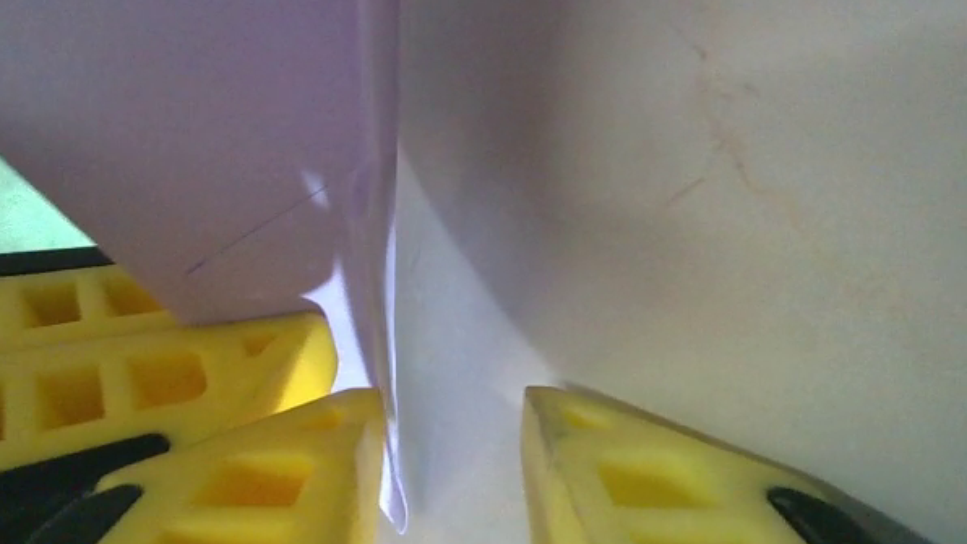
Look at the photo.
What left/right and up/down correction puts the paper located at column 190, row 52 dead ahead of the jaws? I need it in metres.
0.034 m to the left, then 0.051 m up
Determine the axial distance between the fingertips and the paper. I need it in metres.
0.012 m
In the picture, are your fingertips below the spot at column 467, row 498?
no
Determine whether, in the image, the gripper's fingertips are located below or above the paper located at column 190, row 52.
below
